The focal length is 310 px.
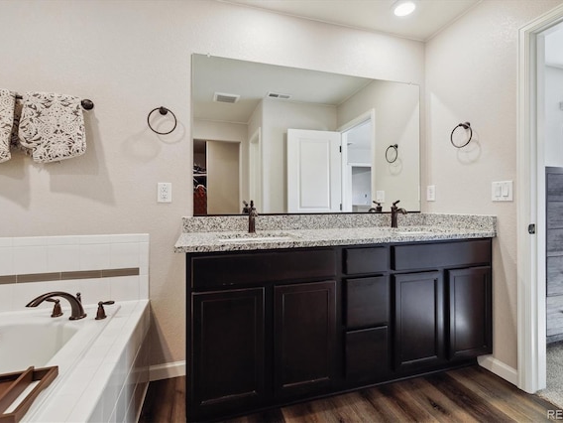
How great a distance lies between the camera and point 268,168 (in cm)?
221

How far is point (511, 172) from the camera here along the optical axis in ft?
5.90

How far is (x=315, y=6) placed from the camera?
2.11m

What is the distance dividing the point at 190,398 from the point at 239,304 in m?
0.47

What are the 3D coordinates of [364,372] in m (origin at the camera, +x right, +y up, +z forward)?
(0.46, -0.89, 1.69)

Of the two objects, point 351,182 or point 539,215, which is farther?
point 351,182

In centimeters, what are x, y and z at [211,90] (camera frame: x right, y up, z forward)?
(-46, 80, 208)

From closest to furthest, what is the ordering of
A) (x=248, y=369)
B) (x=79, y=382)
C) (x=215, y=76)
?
(x=79, y=382) < (x=248, y=369) < (x=215, y=76)

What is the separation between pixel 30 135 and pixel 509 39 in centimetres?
280

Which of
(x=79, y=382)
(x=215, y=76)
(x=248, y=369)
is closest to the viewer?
(x=79, y=382)

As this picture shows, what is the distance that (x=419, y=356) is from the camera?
70.7 inches

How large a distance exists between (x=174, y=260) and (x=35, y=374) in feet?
3.21

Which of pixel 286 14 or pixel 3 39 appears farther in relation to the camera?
pixel 286 14

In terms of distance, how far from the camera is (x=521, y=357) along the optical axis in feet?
5.71

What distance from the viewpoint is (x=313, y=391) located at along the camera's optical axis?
1.62 m

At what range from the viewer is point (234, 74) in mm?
2137

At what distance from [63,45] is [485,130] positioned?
263cm

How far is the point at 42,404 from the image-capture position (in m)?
0.94

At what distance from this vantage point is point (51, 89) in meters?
1.82

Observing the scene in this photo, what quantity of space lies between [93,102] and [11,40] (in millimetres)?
500

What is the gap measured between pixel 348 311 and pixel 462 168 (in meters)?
1.35

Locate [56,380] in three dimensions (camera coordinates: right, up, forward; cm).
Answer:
(-74, -56, 105)

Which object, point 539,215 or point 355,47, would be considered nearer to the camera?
point 539,215
